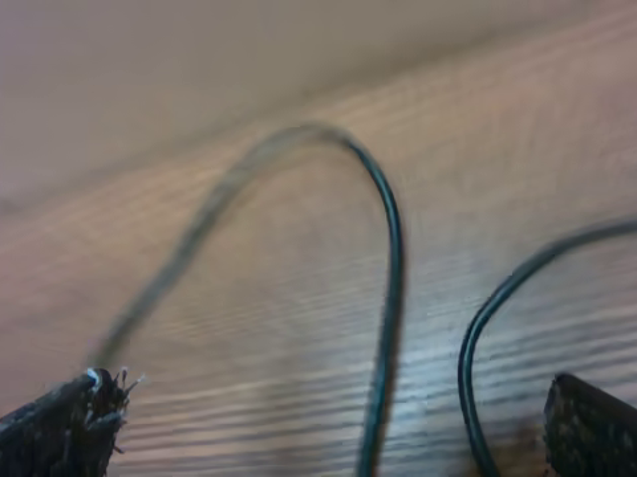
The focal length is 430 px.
- the depth at pixel 520,327?
A: 12.3 in
B: 6.2 in
- B
- Not the pixel distance, the real one: how far is pixel 364,175 from pixel 33,93?
A: 2.8 in
B: 6.2 in
- B
- From where the camera sits, does pixel 621,290 lie nearer than pixel 17,194?
A: Yes
B: No
- A
- Work out how far pixel 268,118 is from pixel 621,290.
A: 4.1 in
B: 21.6 in
C: 12.4 in
D: 7.1 in
- D
- What's the z-distance of pixel 268,118 from the camera?
A: 4.5 in
B: 9.2 in
C: 18.9 in
- B
- pixel 33,93 or pixel 130,153 nearer to camera
A: pixel 130,153
B: pixel 33,93
- B
- Estimate the real-world distance between pixel 520,327 and pixel 130,153.
A: 4.9 in
B: 8.4 in
- B
- Can you tell how far pixel 364,175 is from the camera?
A: 11.9 in
B: 17.4 in
C: 8.1 in
D: 5.5 in
- C
